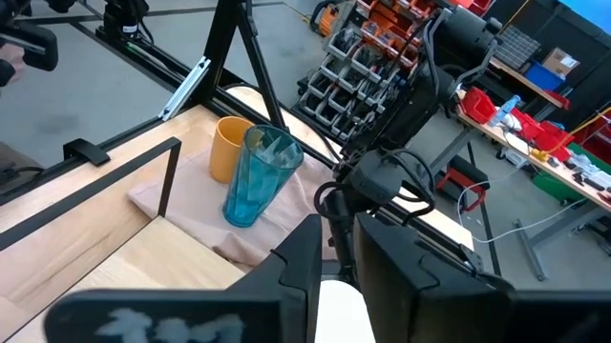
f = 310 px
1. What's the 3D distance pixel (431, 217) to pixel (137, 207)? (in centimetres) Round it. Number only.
63
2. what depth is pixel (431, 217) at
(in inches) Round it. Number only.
30
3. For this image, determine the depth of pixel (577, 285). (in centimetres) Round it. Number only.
252
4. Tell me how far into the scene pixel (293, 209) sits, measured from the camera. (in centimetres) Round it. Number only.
58
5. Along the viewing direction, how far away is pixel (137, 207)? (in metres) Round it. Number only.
0.45
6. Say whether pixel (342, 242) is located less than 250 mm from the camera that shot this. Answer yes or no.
no
